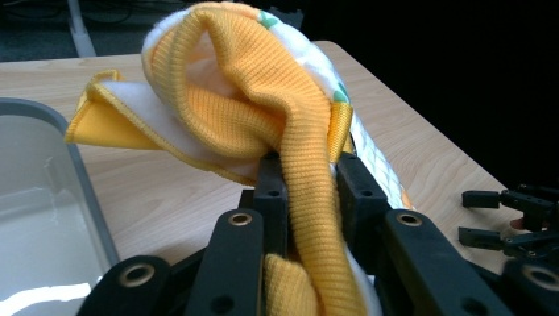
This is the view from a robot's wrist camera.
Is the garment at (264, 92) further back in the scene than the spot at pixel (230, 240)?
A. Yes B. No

A.

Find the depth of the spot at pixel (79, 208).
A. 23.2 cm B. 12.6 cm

A.

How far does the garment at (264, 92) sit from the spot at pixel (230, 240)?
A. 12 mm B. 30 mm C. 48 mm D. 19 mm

C.

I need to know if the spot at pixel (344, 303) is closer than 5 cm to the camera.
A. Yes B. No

B.

